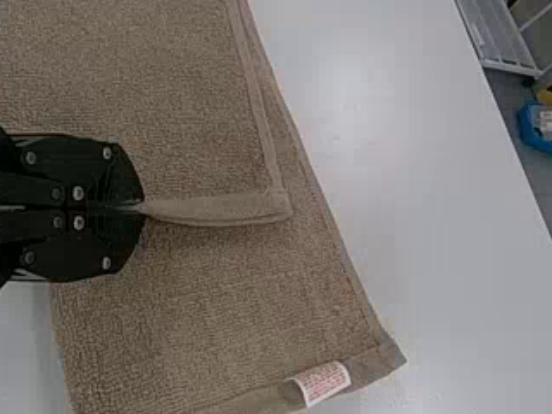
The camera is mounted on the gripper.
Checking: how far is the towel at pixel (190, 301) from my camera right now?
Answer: 21.3 cm, roughly.
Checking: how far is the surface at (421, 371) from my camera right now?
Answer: 23.2 cm, roughly.
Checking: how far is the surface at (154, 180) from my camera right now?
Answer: 22.9 cm, roughly.
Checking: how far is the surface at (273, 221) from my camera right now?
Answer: 23.8 cm, roughly.
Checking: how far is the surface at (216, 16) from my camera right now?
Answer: 28.7 cm, roughly.
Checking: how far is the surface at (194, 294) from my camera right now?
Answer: 21.5 cm, roughly.
